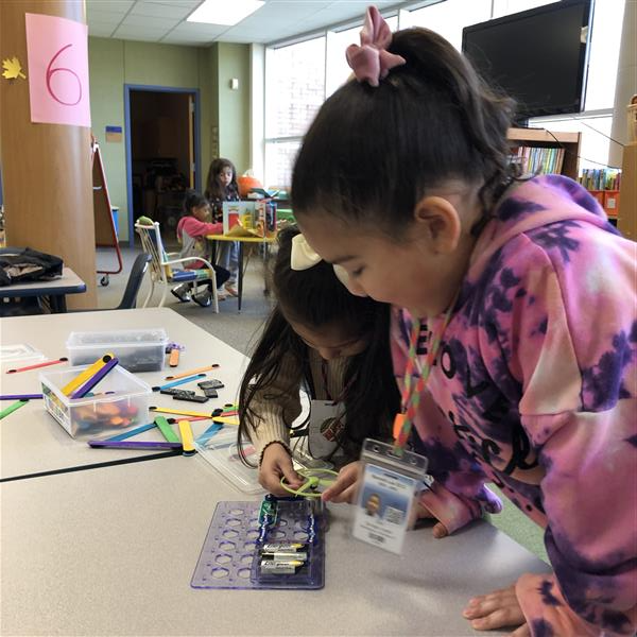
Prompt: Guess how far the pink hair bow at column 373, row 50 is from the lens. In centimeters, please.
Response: 100.3

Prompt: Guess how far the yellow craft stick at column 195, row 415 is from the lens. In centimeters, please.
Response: 155.8

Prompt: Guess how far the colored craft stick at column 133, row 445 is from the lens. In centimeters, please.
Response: 143.1

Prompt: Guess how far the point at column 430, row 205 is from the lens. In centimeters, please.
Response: 99.4

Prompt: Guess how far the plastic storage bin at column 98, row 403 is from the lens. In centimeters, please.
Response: 149.4

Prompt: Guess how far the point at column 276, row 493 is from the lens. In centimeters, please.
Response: 128.5

